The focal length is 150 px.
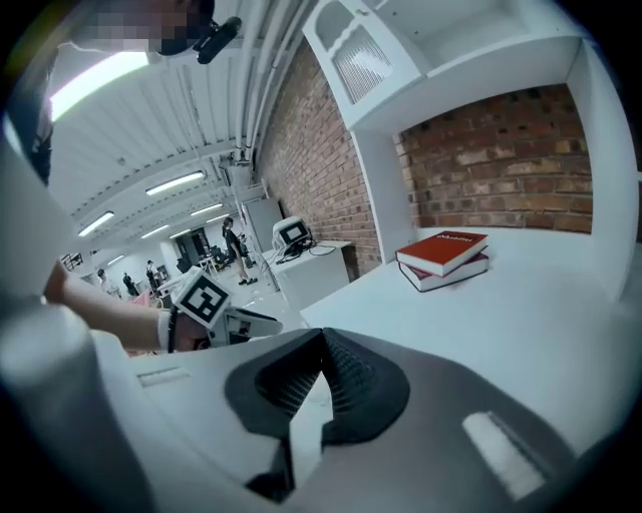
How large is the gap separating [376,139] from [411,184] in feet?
0.890

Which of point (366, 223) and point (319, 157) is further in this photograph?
point (319, 157)

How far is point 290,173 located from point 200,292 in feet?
5.929

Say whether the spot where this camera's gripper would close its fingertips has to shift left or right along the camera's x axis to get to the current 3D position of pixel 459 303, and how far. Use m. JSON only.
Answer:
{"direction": "right", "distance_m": 0.297}

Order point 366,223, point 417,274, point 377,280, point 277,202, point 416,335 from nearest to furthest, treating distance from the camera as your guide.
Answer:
point 416,335 < point 417,274 < point 377,280 < point 366,223 < point 277,202

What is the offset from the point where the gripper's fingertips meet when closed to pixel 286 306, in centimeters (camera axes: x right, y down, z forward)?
(-48.4, 64.4, 181.0)

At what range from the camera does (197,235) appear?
11.969 feet

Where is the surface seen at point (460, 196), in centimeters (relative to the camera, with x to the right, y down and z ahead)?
(53.3, -22.0, 44.9)

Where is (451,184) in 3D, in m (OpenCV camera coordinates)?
(0.504, -0.270, 0.461)

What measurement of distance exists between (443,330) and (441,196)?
555mm

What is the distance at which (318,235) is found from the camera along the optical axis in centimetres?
163.9

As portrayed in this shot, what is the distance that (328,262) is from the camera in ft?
3.535

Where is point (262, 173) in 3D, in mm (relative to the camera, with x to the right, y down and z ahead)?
(-1226, -1599, 2720)

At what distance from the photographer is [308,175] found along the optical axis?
4.422 ft

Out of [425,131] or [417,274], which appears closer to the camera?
[417,274]

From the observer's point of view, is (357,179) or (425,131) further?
(357,179)

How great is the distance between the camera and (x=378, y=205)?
50.4cm

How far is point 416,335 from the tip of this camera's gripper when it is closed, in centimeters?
23.7

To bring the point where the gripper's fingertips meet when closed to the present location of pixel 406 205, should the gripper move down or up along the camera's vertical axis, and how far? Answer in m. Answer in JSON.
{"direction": "up", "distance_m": 0.256}

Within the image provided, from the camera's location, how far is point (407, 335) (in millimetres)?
240

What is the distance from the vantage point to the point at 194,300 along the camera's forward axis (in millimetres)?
167

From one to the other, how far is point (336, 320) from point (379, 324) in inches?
4.07

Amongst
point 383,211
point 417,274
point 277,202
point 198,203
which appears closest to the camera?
point 417,274

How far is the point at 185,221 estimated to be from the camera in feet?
10.932

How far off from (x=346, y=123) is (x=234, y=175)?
3.675 metres

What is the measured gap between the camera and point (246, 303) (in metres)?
2.292

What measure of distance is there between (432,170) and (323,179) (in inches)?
33.81
